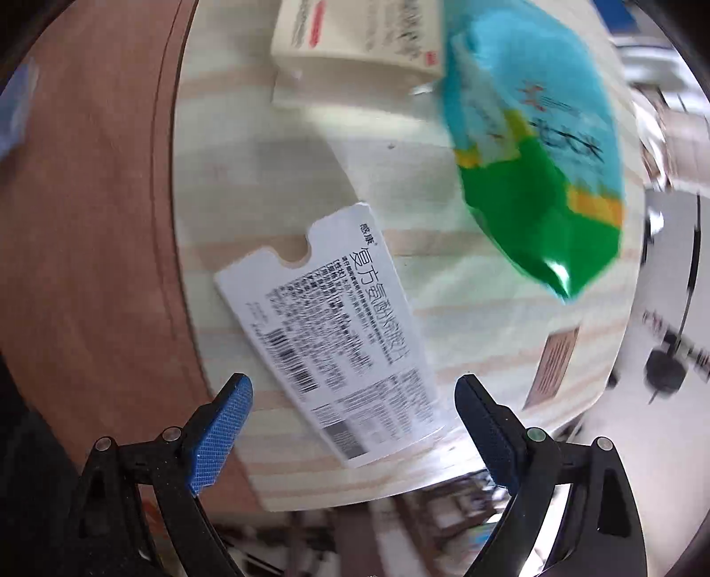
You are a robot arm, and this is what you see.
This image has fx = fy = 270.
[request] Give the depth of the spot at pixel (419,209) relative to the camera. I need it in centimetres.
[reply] 12.6 cm
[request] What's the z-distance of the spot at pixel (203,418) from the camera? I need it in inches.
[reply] 3.0 in
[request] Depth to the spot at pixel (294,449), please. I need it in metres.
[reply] 0.168 m
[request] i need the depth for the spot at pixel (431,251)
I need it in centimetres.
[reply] 13.5 cm
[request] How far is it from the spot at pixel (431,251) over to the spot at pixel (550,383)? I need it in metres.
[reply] 0.196 m
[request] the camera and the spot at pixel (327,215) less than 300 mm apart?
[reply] yes
